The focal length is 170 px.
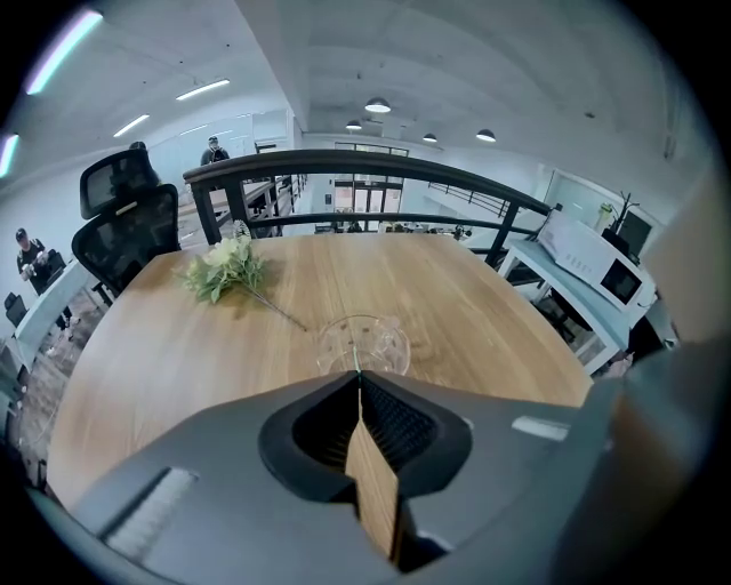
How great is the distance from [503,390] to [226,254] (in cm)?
55.7

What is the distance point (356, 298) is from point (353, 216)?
1.578 feet

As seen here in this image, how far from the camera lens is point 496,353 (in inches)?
10.05

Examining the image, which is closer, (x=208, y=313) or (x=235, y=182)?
(x=208, y=313)

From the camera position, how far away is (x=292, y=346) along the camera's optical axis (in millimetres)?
246

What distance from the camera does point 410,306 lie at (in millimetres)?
334

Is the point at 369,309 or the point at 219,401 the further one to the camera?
the point at 369,309

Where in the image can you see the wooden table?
[160,354]

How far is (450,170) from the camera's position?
585mm

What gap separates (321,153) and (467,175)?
2.016ft

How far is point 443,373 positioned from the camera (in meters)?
0.23

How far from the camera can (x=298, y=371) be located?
8.55 inches

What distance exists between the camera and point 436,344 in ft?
0.88

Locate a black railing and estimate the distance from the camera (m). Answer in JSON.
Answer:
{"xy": [366, 171], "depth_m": 0.546}

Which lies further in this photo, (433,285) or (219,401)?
(433,285)

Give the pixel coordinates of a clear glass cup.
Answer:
(377, 341)

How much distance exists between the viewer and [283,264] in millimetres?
411

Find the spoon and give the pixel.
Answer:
(356, 357)

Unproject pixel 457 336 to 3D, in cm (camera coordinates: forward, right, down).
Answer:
(28.3, 16.8, 8.2)

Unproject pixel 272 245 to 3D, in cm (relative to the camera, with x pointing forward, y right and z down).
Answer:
(48.9, -28.3, -14.3)

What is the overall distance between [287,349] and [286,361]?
2.1cm
